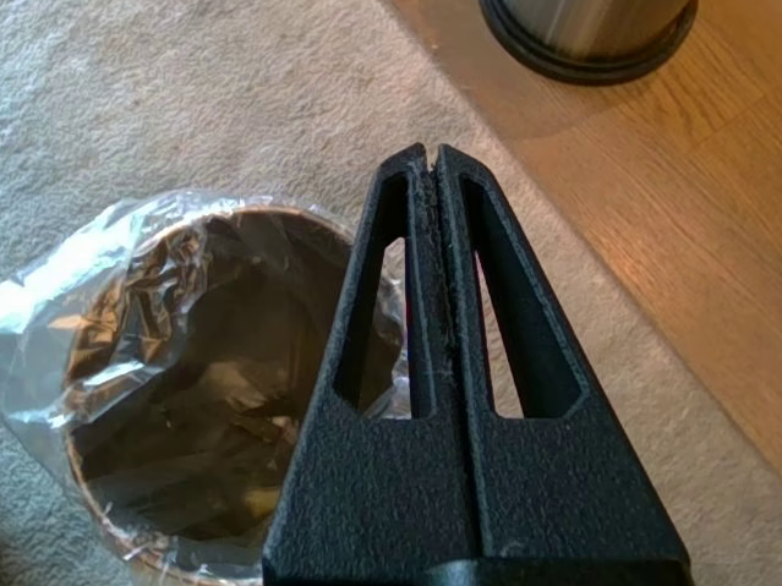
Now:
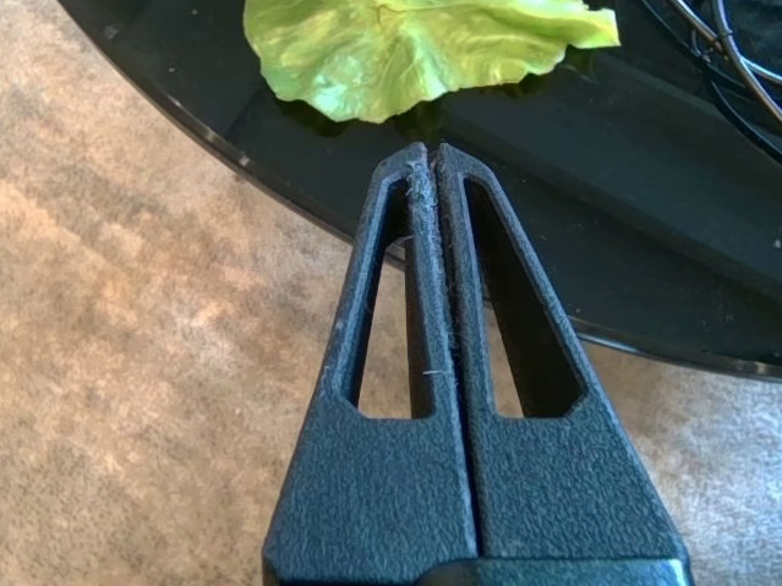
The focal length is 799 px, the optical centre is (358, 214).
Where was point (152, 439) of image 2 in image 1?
out of view
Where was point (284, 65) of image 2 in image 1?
out of view
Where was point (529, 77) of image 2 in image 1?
out of view
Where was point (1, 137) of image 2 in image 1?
out of view
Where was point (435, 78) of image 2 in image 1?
out of view
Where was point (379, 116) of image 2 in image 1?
out of view
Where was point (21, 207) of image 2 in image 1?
out of view
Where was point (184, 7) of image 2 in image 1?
out of view
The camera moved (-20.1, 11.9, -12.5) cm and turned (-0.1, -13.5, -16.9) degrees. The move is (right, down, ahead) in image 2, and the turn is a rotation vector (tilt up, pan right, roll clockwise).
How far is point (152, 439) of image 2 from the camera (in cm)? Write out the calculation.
Same point in image 1: out of view, so can't triangulate
Estimated depth ≈ 71.5 cm
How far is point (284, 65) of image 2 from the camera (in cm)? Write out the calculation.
Same point in image 1: out of view, so can't triangulate
Estimated depth ≈ 34.0 cm
